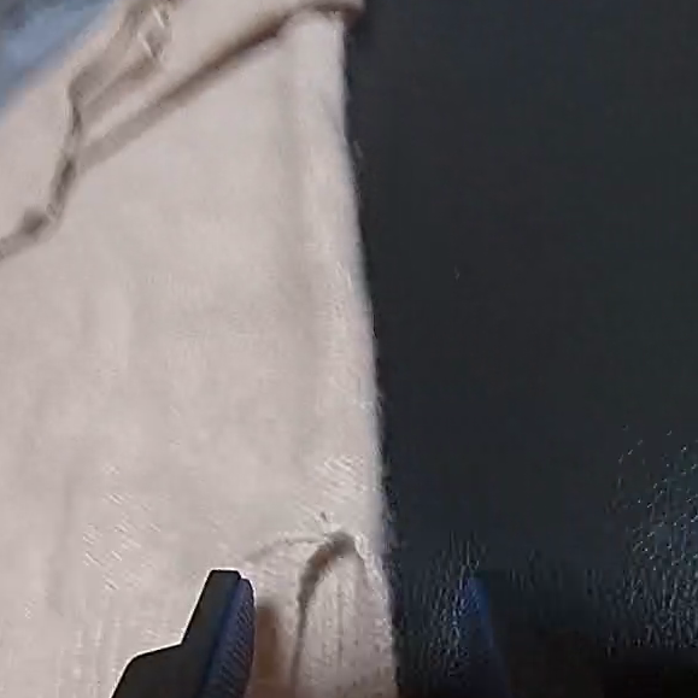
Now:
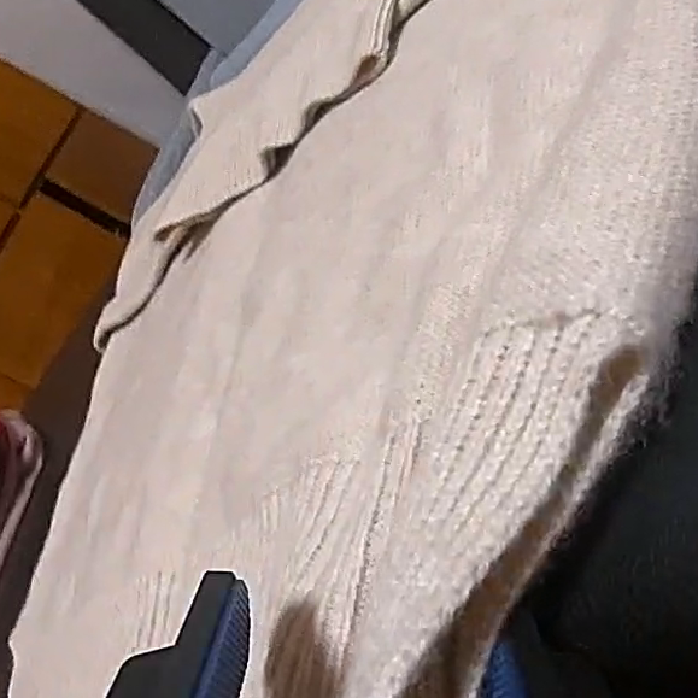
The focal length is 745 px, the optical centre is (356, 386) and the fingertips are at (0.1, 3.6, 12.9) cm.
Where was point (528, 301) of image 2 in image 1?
[164, 507]
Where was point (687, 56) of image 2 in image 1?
[306, 292]
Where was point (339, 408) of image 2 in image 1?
[9, 570]
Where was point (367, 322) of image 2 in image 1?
[26, 492]
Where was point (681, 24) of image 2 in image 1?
[303, 256]
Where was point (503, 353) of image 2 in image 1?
[150, 554]
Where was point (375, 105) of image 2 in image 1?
[36, 266]
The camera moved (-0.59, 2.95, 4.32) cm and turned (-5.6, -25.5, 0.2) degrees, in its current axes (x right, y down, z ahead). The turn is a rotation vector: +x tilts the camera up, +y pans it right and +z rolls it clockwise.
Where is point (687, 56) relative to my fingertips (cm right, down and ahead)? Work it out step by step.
Same point in image 1: (306, 292)
Lens distortion: too large to triangulate
Depth by eye ~ 12.7 cm
Right of the camera ~ 6.6 cm
Down from the camera ~ -6.6 cm
From the fingertips = (right, down, depth) - fingertips = (6.6, -6.6, 12.7) - (0.1, 3.6, 12.9) = (6.5, -10.2, -0.2) cm
Between the fingers? no
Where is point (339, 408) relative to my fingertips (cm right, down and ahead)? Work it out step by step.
Same point in image 1: (9, 570)
Lens distortion: too large to triangulate
Depth by eye ~ 18.2 cm
Right of the camera = (x - centre x) * depth / focal length = (339 - 356) * 18.2 / 745 = -0.4 cm
Down from the camera = (y - centre y) * depth / focal length = (408 - 386) * 18.2 / 745 = 0.5 cm
From the fingertips = (right, down, depth) - fingertips = (-0.4, 0.5, 18.2) - (0.1, 3.6, 12.9) = (-0.5, -3.1, 5.3) cm
Between the fingers? no
